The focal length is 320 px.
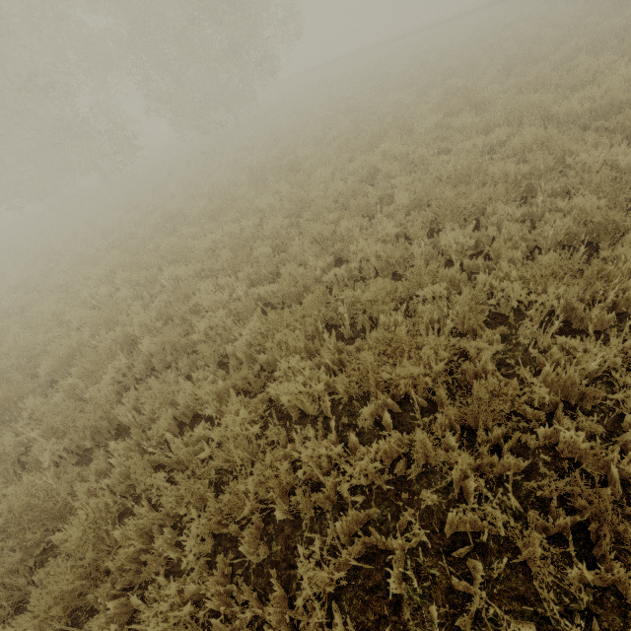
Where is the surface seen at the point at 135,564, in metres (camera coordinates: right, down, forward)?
(-1.78, 2.46, 3.11)

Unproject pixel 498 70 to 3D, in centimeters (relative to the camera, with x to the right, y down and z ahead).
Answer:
(706, -945, 1217)

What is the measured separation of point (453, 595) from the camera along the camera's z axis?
2.34 meters

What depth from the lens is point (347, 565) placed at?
8.55 feet

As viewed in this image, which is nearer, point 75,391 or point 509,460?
point 509,460

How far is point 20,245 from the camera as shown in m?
16.2

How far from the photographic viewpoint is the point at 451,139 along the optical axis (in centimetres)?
783

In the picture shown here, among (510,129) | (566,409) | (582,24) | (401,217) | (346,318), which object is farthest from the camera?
(582,24)

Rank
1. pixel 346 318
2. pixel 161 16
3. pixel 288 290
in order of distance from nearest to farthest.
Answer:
pixel 346 318 < pixel 288 290 < pixel 161 16

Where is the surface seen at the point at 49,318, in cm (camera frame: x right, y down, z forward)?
(-627, 8, 745)

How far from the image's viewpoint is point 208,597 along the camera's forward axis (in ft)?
9.27

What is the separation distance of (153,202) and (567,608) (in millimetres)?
16190

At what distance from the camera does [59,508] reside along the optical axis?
3.78 meters

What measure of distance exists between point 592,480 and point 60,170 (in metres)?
27.4

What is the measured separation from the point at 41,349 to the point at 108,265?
2.73 m

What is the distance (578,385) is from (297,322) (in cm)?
315

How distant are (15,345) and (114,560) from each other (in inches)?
240

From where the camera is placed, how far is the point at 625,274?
11.7 feet

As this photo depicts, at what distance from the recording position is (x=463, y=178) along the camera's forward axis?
638 centimetres

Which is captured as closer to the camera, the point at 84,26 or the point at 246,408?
the point at 246,408

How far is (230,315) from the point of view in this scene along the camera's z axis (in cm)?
576

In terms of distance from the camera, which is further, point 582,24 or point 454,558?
point 582,24

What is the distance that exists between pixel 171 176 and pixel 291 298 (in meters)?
14.9
